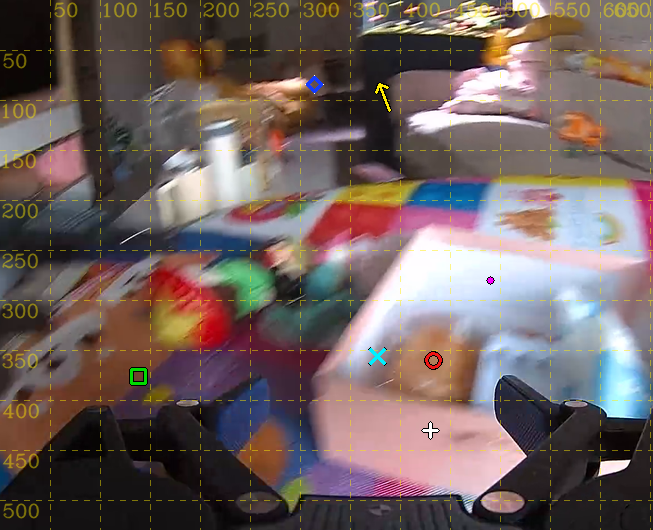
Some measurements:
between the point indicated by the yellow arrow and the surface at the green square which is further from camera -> point indicated by the yellow arrow
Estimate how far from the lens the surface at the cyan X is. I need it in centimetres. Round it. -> 25
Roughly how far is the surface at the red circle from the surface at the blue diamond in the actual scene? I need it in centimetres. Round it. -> 363
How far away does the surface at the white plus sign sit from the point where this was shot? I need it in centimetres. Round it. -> 17
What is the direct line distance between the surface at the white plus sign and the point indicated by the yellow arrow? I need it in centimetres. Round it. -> 233
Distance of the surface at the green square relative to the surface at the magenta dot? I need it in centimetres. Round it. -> 29
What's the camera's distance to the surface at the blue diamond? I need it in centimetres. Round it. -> 346
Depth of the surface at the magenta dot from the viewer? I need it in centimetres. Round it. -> 32
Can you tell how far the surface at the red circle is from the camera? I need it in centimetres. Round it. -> 24
